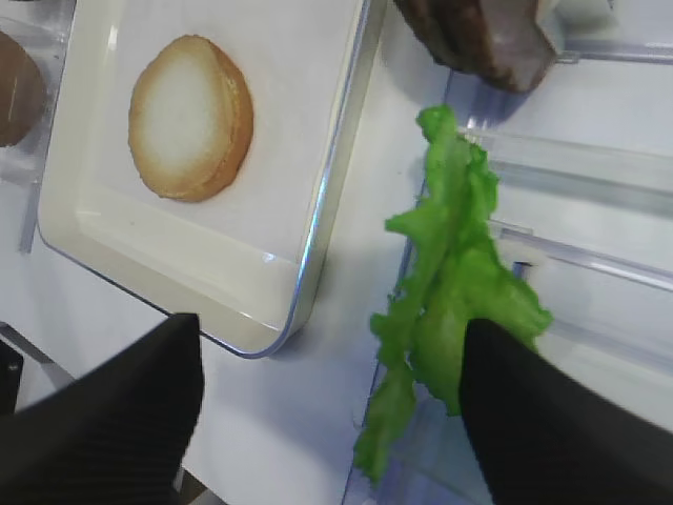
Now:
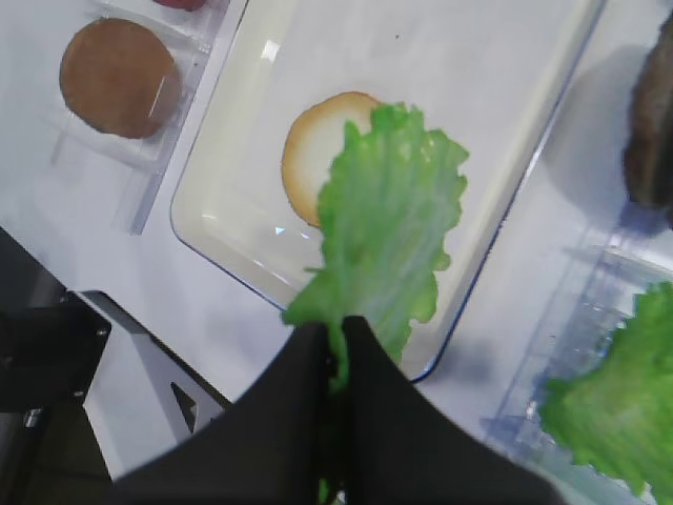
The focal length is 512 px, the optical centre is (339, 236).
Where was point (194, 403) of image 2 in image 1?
hidden
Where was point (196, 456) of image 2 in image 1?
on the gripper
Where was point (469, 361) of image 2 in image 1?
[342, 317]
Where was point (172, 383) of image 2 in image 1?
hidden
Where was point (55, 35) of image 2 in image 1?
out of view
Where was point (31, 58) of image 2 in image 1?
out of view
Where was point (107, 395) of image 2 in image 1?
hidden
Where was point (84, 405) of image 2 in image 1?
hidden
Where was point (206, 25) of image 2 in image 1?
[63, 13]
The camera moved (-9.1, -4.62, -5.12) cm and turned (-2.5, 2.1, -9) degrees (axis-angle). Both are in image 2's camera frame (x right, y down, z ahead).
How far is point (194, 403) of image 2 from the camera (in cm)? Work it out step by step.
Same point in image 1: hidden, so can't triangulate
Estimated depth: about 54.6 cm
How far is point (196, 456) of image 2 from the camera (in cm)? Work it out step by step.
Same point in image 1: it moves with the camera, so can't triangulate
Estimated depth: about 6.2 cm
